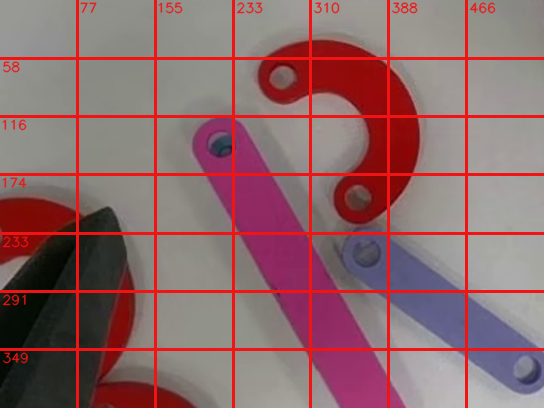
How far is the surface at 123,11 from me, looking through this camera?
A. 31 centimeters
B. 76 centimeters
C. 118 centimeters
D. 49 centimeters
A.
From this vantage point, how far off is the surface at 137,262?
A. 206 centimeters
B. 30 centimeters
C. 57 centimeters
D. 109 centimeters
B.
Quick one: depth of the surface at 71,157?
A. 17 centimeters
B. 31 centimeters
B.
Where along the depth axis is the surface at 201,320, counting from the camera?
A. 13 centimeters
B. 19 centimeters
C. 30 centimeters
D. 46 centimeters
C.
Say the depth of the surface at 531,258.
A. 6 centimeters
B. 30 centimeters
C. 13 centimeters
B.
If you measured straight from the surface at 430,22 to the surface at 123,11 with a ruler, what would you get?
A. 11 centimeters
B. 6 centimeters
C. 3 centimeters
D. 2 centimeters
A.
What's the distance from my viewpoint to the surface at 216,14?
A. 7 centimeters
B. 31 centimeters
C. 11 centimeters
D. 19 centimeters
B.
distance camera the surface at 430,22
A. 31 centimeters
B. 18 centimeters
A.
